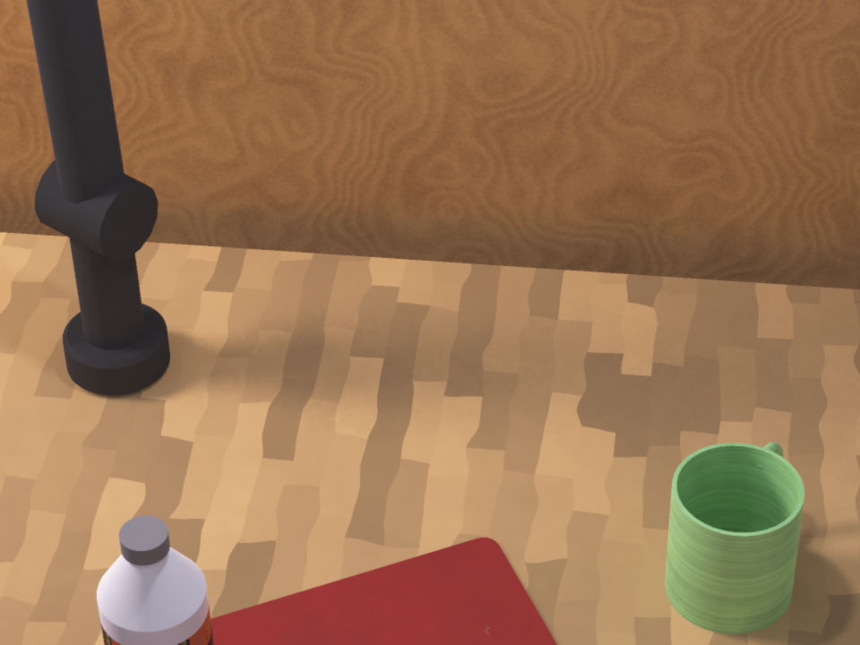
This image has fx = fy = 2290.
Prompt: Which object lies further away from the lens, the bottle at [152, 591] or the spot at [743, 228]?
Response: The spot at [743, 228]

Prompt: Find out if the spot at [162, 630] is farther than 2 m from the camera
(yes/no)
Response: No

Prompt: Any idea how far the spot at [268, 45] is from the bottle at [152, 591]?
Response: 0.55 m

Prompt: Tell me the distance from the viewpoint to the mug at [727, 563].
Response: 1.51 m

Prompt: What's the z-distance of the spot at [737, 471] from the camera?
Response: 1.57 m

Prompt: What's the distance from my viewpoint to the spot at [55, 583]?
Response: 1.60 m

